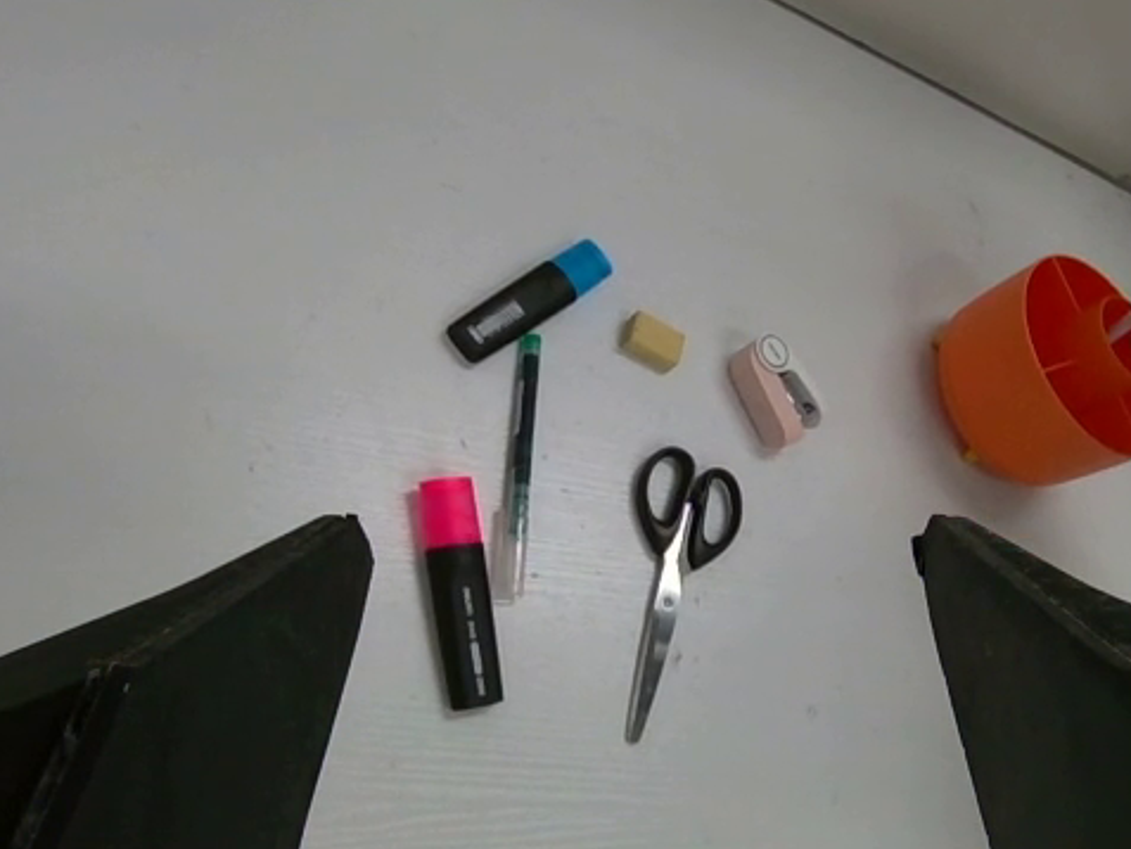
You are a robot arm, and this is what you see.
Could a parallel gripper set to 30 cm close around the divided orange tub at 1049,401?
yep

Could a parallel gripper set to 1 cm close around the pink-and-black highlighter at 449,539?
nope

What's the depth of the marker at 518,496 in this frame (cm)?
about 45.6 cm

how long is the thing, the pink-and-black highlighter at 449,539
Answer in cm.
about 10.2 cm

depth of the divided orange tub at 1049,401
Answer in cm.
about 57.3 cm

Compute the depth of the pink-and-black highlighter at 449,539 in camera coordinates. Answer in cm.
about 41.8 cm

